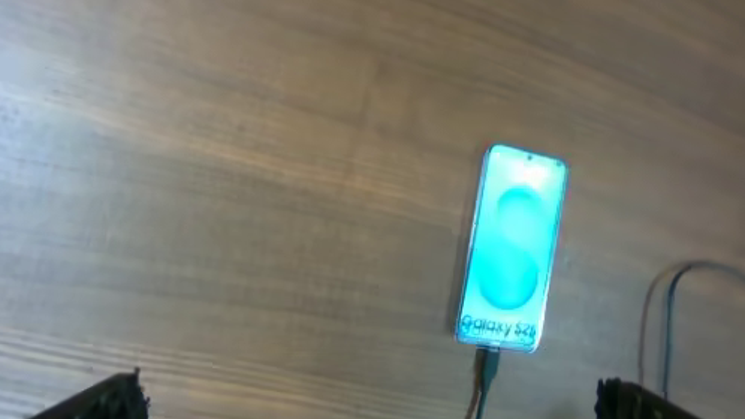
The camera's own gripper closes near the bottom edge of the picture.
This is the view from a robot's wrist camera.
- How big is the sideways gap from the hand to the phone at column 515, row 228, and which way? No need to be exact.
- right: 101 mm
- In the direction the gripper is pointing, how far off is the phone at column 515, row 228? No need to be exact.
- roughly 258 mm
